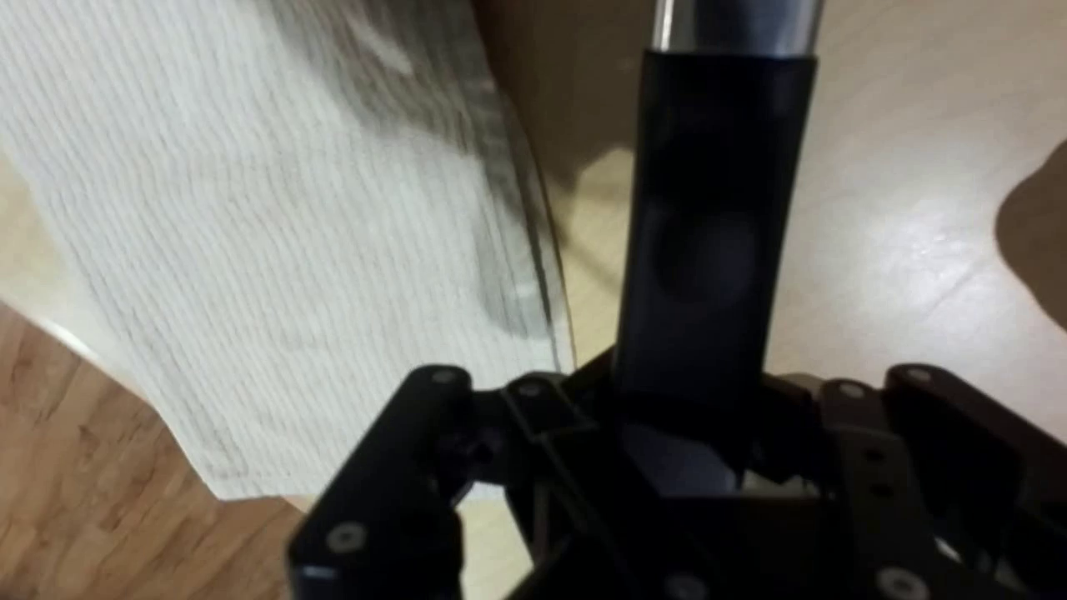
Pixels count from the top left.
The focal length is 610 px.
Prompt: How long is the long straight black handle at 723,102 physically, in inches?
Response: about 2.6 inches

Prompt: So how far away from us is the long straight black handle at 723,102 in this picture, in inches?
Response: about 4.2 inches

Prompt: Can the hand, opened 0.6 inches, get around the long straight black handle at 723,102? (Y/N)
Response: N

